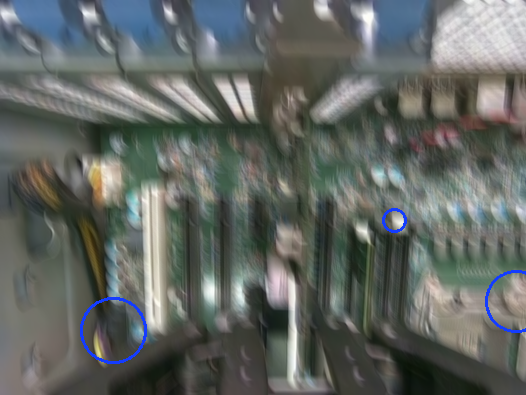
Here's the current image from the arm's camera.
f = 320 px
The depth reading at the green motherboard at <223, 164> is 196mm.
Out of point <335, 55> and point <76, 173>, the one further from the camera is point <76, 173>.
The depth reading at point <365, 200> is 197mm.
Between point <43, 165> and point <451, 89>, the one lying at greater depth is point <451, 89>.
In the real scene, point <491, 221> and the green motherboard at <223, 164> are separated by 168mm, point to point.
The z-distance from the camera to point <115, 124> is 194mm.
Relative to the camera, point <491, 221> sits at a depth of 197mm.
